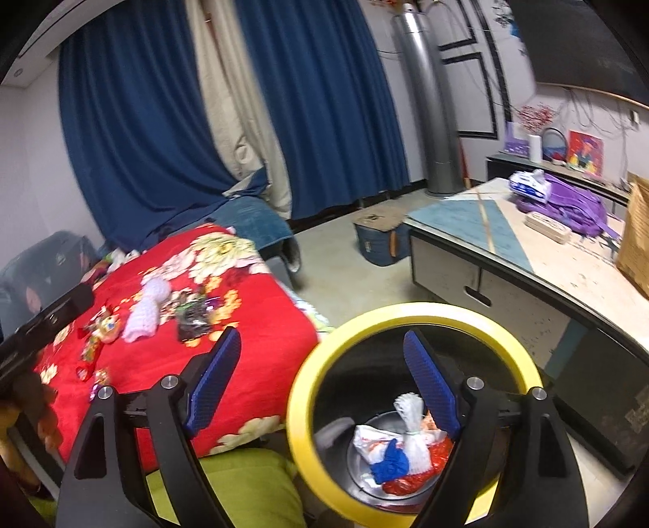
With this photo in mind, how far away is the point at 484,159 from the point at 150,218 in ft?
8.99

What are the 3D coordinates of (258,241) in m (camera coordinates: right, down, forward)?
(-0.269, -0.109, 1.017)

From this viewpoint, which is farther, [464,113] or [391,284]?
[464,113]

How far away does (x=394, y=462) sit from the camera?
28.5 cm

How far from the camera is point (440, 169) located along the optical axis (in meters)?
1.92

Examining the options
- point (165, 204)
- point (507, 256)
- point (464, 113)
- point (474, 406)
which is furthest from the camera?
point (464, 113)

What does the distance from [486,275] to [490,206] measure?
33.1cm

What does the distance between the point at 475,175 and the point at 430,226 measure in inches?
72.27

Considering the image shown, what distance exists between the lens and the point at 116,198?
123.5 cm

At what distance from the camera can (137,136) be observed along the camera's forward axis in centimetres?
123.1

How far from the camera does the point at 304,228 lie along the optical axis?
2095mm

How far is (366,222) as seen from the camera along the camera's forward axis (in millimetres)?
1314

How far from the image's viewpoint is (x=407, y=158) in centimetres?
208.2

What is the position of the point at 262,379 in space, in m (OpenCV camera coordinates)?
(-0.061, 0.112, 0.226)

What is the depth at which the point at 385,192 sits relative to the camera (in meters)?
2.19

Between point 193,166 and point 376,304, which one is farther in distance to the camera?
point 193,166

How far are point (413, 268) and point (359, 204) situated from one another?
4.638ft

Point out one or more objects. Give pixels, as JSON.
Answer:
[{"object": "purple bag", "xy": [568, 205]}, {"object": "yellow-rimmed bin", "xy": [410, 325]}]
